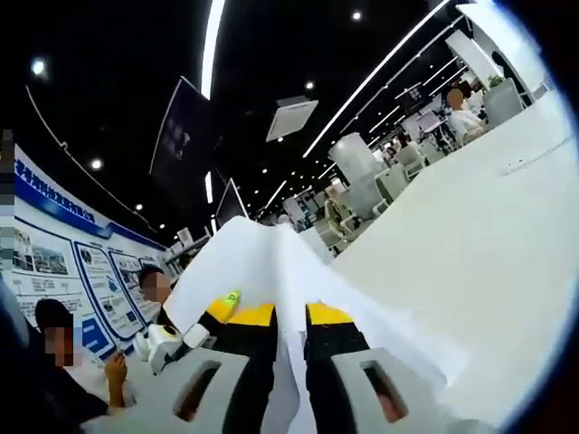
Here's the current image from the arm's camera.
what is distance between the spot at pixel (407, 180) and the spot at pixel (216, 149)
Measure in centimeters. 342.8
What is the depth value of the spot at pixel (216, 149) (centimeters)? 62.3
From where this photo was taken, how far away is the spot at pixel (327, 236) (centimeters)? 245.0
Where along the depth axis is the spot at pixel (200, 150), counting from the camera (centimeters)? 64.2
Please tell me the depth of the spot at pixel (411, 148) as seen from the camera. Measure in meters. 2.721
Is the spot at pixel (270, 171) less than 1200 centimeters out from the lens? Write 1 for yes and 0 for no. 1
